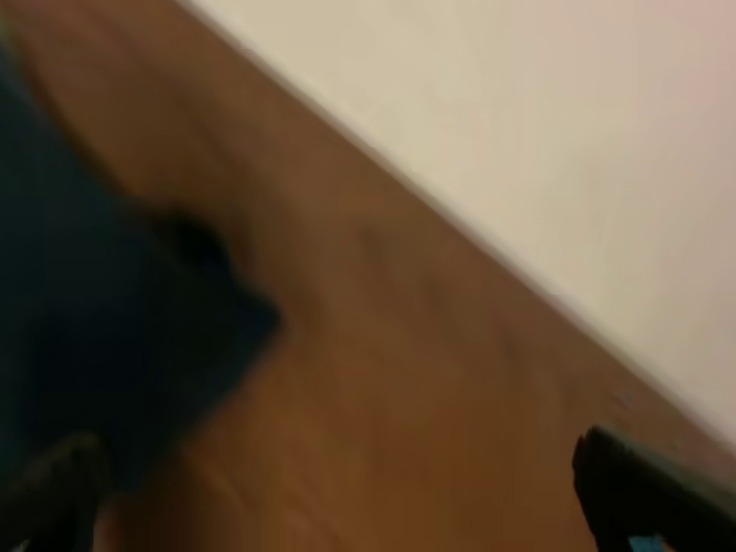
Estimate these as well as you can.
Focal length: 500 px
> For this image, determine the depth of the surface at column 167, row 258. (Unit: centimetres) Round it.
35 cm.
> Which is at a greater distance from the camera, the surface at column 3, row 410 or the surface at column 433, row 151?
The surface at column 433, row 151.
> What distance separates the pale wall at column 584, row 170 from the camera, in centimetres? Round it.
46 cm.
> Which is at a greater distance from the camera, the surface at column 258, row 54 or the surface at column 94, row 49?
The surface at column 258, row 54.
> What is the Euclidean distance between the surface at column 94, row 49 and the pale wall at column 584, row 170, in centimetres? Round it.
43 cm.
